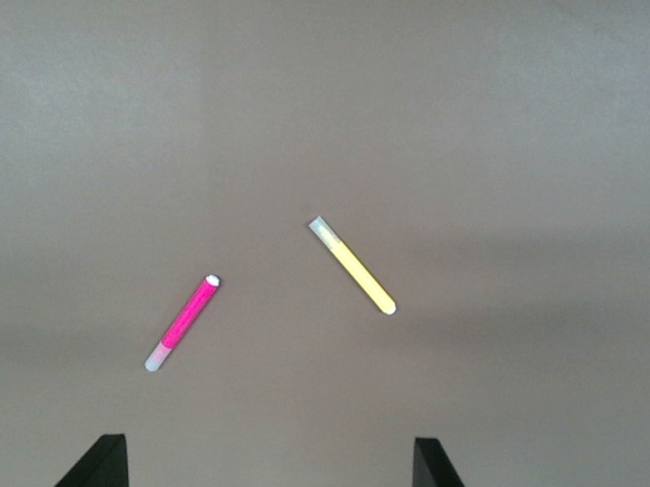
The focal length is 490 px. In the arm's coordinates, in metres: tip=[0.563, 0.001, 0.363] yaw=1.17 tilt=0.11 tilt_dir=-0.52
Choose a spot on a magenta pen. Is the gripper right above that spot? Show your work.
Magenta pen: pixel (182, 323)
Spot straight below the gripper: (298, 251)
Gap right in the picture ≈ -0.129 m
Gap up in the picture ≈ -0.077 m
Picture right, in the arm's axes = (cos(yaw), sin(yaw)) = (cos(1.17), sin(1.17)) = (0.390, 0.921)
Picture up, in the arm's axes = (-sin(yaw), cos(yaw)) = (-0.921, 0.390)
Move = gap right * picture right + gap up * picture up = -0.129 * (0.390, 0.921) + (-0.077) * (-0.921, 0.390) = (0.021, -0.149) m
Goal = tip + move = (0.563, 0.001) + (0.021, -0.149) = (0.584, -0.148) m
Distance to move = sqrt(0.021^2 + (-0.149)^2) = 0.150 m
Lined up (within 0.02 m)? 0.150 >= 0.02, so no
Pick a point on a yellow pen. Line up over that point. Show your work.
Yellow pen: pixel (351, 265)
Spot straight below the gripper: (298, 251)
Gap right in the picture ≈ 0.057 m
Gap up in the picture ≈ -0.014 m
Picture right, in the arm's axes = (cos(yaw), sin(yaw)) = (cos(1.17), sin(1.17)) = (0.390, 0.921)
Picture up, in the arm's axes = (-sin(yaw), cos(yaw)) = (-0.921, 0.390)
Move = gap right * picture right + gap up * picture up = 0.057 * (0.390, 0.921) + (-0.014) * (-0.921, 0.390) = (0.035, 0.047) m
Goal = tip + move = (0.563, 0.001) + (0.035, 0.047) = (0.598, 0.048) m
Distance to move = sqrt(0.035^2 + 0.047^2) = 0.059 m
Already lined up (within 0.02 m)? 0.059 >= 0.02, so no
